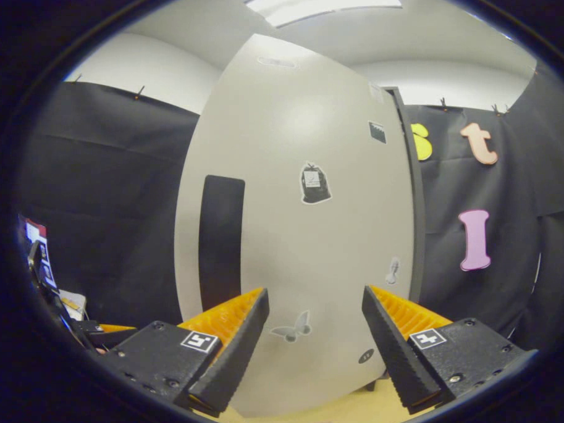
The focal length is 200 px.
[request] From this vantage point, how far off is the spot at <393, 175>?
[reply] ~0.283 meters
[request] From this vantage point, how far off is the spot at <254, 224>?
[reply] ~0.181 meters
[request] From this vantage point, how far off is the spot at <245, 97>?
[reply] ~0.188 meters
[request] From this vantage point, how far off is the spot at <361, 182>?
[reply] ~0.247 meters
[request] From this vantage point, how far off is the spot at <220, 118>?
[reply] ~0.174 meters
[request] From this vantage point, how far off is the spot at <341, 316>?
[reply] ~0.209 meters
